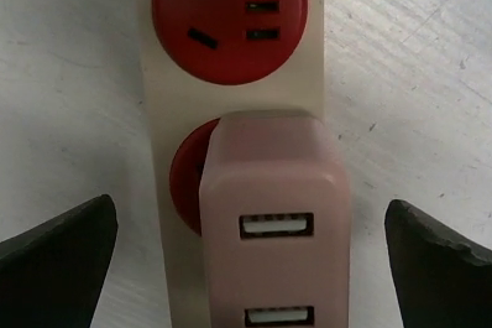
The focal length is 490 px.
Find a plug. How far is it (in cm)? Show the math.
Position in the image: (273, 193)
Edges: (203, 241), (349, 235)
Apparent span = sqrt((349 - 203)**2 + (241 - 235)**2) = 146 px
Actual span ~ 2.5 cm
Distance from the camera = focal length * actual span / apparent span = 490 * 2.5 / 146 = 8.4 cm
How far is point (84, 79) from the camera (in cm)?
14.8
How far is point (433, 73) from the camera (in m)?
0.15
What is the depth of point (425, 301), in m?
0.12
